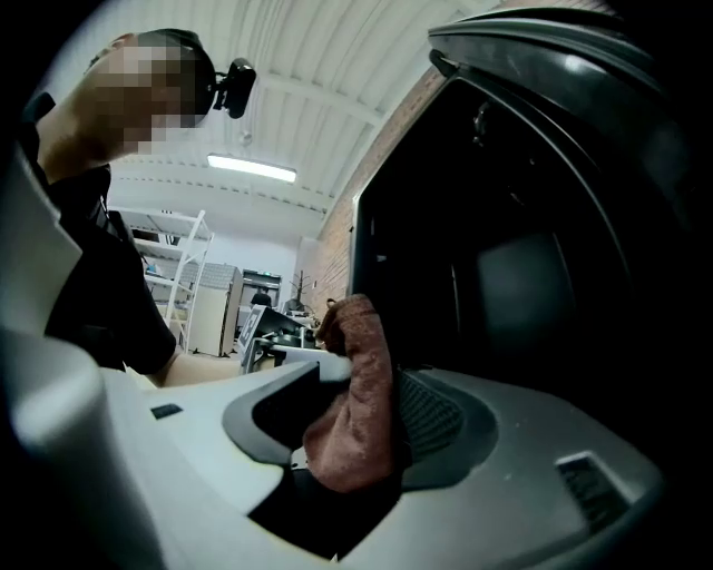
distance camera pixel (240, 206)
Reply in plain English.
The depth is 2.49 m.
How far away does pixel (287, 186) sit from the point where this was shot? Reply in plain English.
That's 2.39 m.
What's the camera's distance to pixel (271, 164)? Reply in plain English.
About 1.60 m.
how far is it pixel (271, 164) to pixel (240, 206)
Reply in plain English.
~1.41 m
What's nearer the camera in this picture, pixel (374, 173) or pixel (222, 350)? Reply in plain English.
Pixel (374, 173), it seems.
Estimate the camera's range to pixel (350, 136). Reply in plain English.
Somewhere near 1.63 m.
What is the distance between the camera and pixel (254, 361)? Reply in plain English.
Around 0.17 m.
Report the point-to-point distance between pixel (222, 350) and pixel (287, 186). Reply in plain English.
approx 3.10 m
